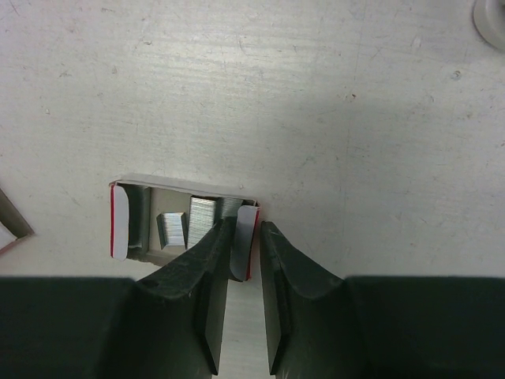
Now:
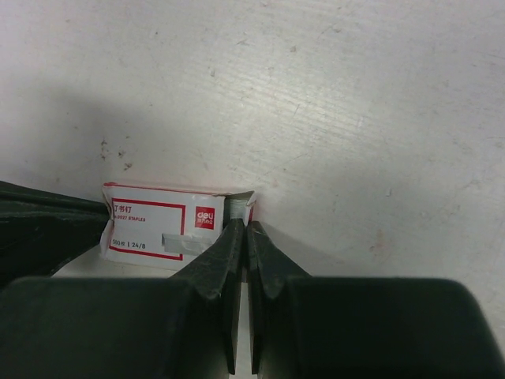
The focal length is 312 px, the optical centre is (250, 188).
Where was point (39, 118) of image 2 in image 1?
out of view
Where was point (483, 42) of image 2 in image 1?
[281, 27]
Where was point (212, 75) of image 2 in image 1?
[48, 113]
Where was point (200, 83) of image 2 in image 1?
[40, 123]
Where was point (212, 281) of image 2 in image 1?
on the gripper
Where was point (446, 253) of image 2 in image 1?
[303, 225]
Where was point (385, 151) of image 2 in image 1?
[226, 149]
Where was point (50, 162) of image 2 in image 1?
out of view
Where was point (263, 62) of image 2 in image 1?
[90, 90]
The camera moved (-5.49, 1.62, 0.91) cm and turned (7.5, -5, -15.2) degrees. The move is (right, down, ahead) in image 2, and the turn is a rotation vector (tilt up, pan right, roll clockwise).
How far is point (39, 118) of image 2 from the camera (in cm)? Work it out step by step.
Match in image 1: out of view, so can't triangulate
Depth by eye ≈ 17.4 cm
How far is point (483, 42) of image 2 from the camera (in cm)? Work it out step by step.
Match in image 1: (281, 27)
Lens distortion: small
With the camera's turn undone = (281, 27) rotated by (-7.5, 5, 15.2) degrees = (341, 89)
Parallax in x = 341 - 483 = -142 px
Pixels from centre = 341 - 250 = 91 px
Depth = (focal length · move right - pixels from centre · move ahead) / parallax = (312 · (-5.49) - 91 · 0.91) / (-142) = (-1712.88 - 82.81) / (-142) = -1795.69 / (-142) = 12.6 cm
